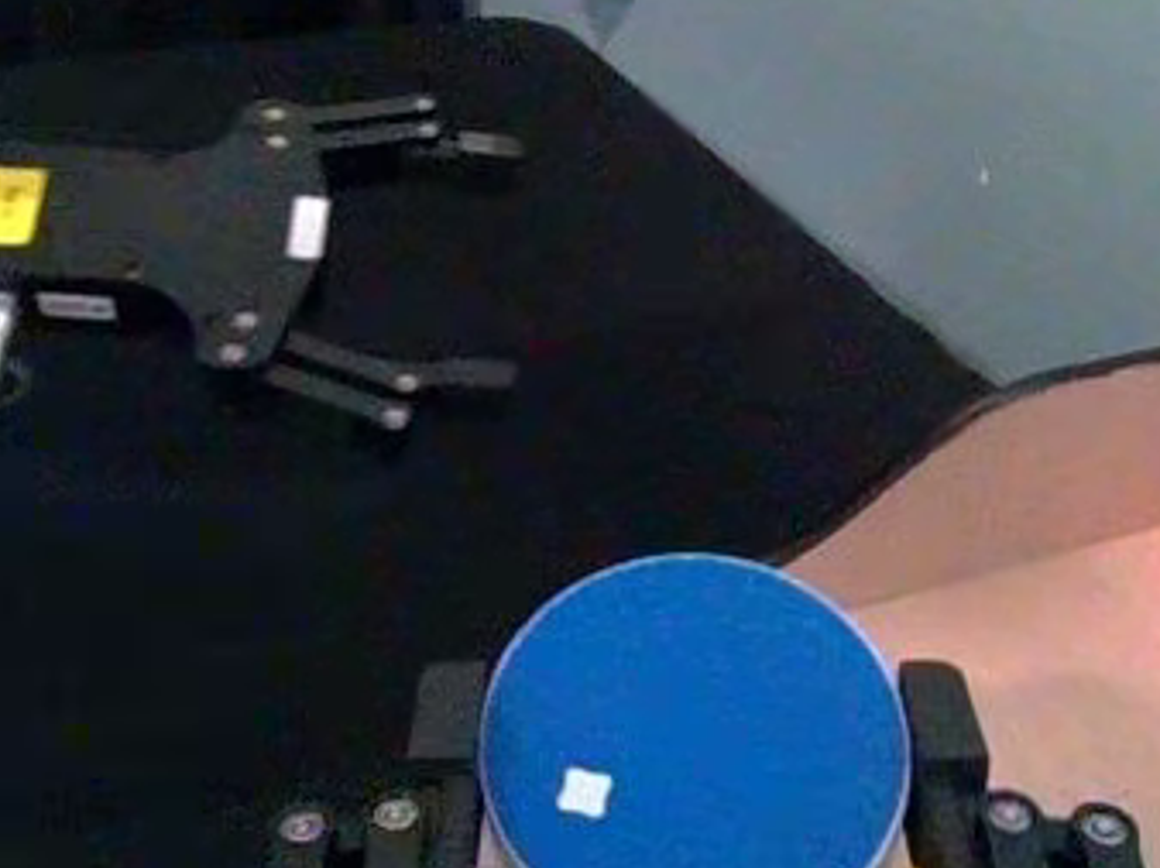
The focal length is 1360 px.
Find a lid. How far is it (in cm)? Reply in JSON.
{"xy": [694, 749], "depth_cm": 14.6}
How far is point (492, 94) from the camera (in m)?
0.764
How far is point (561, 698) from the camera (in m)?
0.150
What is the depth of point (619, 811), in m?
0.142
